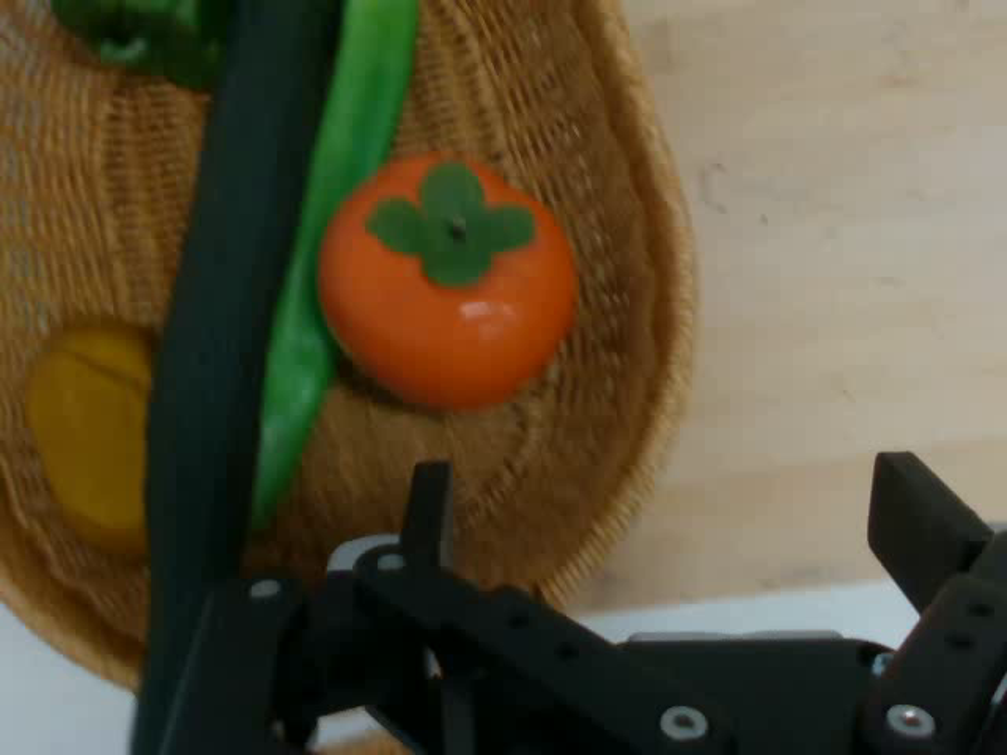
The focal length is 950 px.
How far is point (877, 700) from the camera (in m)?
0.096
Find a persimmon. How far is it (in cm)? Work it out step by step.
Location: (449, 274)
Edges: (337, 212), (552, 354)
Span in pixels = sqrt((552 - 337)^2 + (354 - 212)^2) = 258 px
Real span: about 8.6 cm
Distance = focal length * real span / span in pixels = 950 * 8.6 / 258 = 31.7 cm
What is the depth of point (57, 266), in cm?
38.3
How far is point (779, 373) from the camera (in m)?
0.353
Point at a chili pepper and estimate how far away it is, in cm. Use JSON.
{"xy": [379, 27], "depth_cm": 36.7}
